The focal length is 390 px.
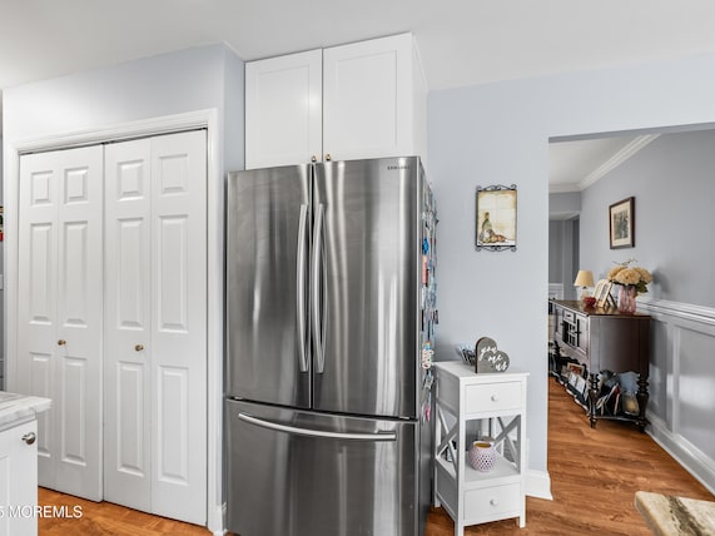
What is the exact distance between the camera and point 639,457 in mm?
2800

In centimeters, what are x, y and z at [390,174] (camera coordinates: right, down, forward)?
(14, -40, 167)

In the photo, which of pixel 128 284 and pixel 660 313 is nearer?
pixel 128 284

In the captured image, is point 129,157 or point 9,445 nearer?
point 9,445

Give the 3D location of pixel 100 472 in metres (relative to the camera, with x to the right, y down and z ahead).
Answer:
(-1.45, 1.16, 2.21)

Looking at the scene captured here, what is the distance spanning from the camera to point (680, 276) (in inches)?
111

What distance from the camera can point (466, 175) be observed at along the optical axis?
2.43 metres

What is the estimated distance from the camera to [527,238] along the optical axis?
234 centimetres

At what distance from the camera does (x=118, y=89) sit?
2186 millimetres

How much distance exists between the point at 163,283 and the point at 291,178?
3.03ft

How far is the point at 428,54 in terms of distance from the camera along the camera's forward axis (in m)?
2.07

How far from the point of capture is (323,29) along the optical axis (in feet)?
6.11

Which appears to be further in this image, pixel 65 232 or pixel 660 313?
pixel 660 313

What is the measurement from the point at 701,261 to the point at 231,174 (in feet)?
9.92

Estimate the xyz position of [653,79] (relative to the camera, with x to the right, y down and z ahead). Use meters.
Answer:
(1.65, -1.05, 2.17)

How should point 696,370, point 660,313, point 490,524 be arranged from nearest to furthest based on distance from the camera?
point 490,524
point 696,370
point 660,313

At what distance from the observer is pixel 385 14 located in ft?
5.74

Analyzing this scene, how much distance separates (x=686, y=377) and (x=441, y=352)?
1809mm

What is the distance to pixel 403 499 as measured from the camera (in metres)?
1.65

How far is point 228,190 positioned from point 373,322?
98cm

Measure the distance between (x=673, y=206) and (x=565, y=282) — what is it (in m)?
3.45

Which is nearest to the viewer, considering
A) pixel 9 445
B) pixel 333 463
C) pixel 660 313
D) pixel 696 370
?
pixel 9 445

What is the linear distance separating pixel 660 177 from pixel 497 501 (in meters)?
2.83
